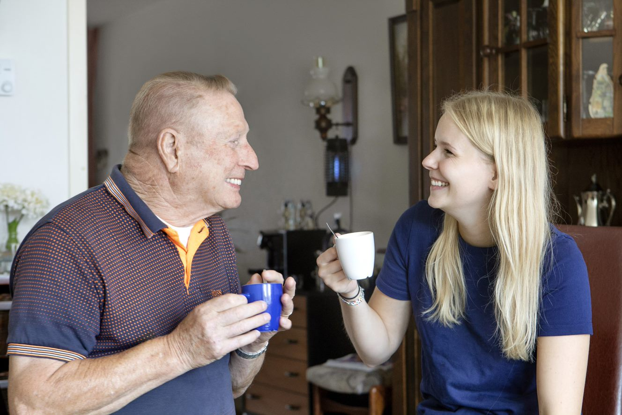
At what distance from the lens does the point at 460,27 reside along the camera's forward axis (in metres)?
2.54

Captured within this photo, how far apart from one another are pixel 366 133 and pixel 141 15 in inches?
126

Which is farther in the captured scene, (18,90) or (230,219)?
(230,219)

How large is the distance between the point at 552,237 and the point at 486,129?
281mm

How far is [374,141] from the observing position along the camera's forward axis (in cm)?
368

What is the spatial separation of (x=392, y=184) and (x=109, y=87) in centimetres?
393

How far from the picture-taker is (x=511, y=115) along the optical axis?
1358 millimetres

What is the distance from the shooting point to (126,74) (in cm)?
609

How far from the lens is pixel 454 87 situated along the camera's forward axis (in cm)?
257

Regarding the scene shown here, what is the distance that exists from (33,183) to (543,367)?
6.59ft

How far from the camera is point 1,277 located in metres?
2.10

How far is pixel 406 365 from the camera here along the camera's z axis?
270 centimetres

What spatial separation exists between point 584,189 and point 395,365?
1.09 m

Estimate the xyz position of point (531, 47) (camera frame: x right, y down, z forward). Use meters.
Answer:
(0.83, -0.60, 2.35)

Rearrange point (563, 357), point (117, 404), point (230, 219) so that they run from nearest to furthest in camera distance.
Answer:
point (117, 404), point (563, 357), point (230, 219)

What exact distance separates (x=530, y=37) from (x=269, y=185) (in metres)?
2.47

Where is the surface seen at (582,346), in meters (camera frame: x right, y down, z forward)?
(0.56, 0.29, 1.28)

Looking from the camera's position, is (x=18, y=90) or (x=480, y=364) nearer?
(x=480, y=364)

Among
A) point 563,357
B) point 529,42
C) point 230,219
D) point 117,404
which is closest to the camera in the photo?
point 117,404

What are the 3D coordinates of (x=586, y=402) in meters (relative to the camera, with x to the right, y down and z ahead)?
(0.62, 0.43, 1.39)

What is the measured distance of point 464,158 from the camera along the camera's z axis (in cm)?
137

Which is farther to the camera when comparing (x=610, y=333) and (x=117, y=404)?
(x=610, y=333)

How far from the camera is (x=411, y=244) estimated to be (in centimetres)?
154
